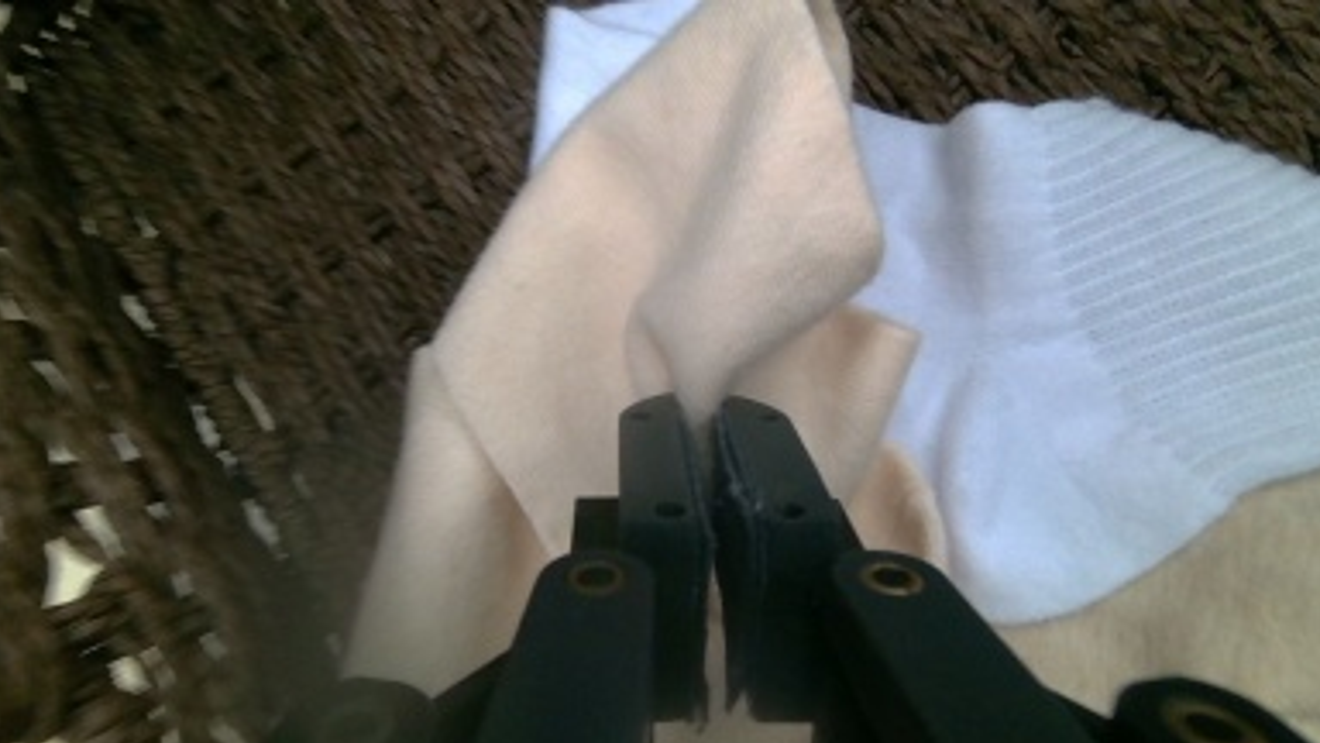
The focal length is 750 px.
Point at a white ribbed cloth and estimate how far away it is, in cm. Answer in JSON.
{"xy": [1122, 270], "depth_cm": 11.9}
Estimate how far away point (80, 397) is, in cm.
12.0
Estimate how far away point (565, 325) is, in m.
0.109
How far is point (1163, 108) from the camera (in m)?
0.139
